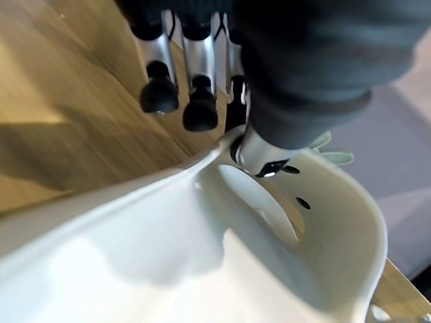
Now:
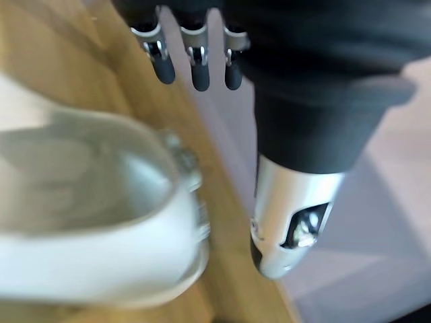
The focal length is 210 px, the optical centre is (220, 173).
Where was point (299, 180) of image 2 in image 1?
moved
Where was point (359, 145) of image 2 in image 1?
on the gripper
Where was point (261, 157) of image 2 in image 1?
on the gripper
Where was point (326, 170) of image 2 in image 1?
on the gripper
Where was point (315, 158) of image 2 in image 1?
on the gripper
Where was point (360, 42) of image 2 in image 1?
on the gripper
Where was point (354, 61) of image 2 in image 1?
on the gripper
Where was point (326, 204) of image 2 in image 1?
on the gripper
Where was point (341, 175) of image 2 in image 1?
on the gripper
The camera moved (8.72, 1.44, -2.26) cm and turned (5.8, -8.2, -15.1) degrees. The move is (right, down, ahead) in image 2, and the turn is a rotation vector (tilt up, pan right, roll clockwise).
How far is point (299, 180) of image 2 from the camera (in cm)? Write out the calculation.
In image 1: it moved, so can't triangulate
Depth by eye ≈ 7.1 cm
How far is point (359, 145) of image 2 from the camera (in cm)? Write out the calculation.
In image 1: it moves with the camera, so can't triangulate
Depth by eye ≈ 6.5 cm
